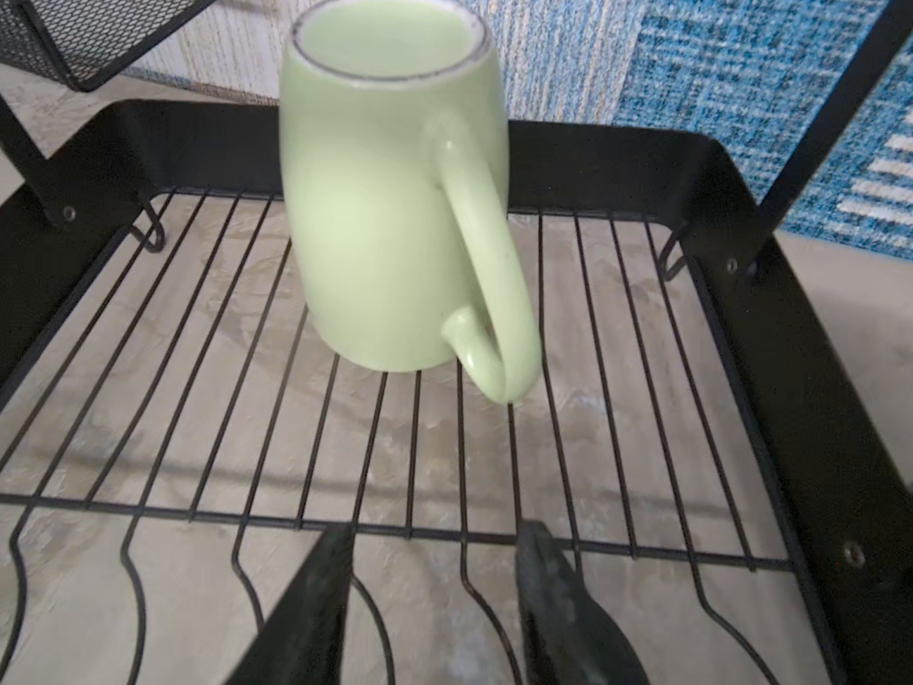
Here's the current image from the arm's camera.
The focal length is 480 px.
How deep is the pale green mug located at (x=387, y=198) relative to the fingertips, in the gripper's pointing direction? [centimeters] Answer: 7.8 cm
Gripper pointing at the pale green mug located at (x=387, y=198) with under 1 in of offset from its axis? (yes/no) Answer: no
